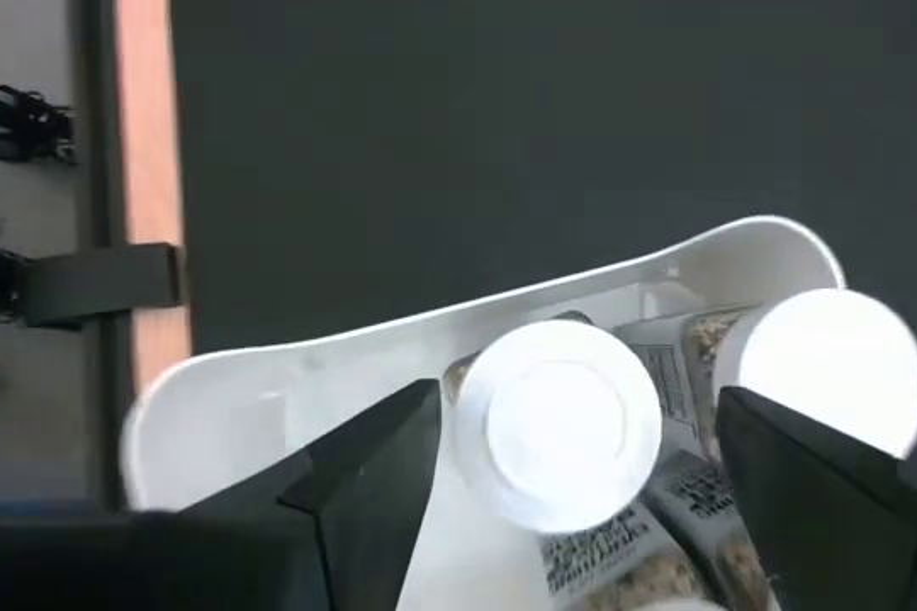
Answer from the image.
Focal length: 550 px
Input: sideways and vertical correction to aim the gripper at the white lid seen at (557, 416) (centimeters)?
Output: 0.5 centimeters to the left / 0.1 centimeters down
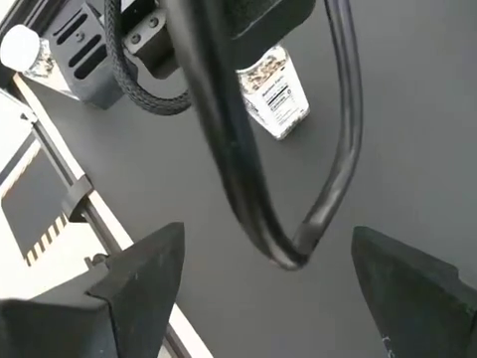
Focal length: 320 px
Input: sideways and vertical correction to aim the gripper at the white lid seen at (19, 50) (centimeters)?
Output: 23.8 centimeters to the left / 6.6 centimeters up
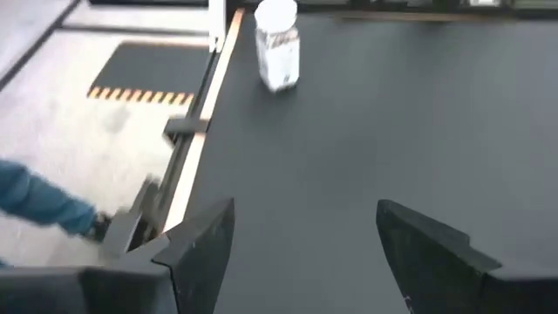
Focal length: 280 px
Input: sideways and vertical correction to aim the gripper at the white-lidded jar seen at (277, 39) (centimeters)?
Output: 1.4 centimeters to the left / 7.0 centimeters up
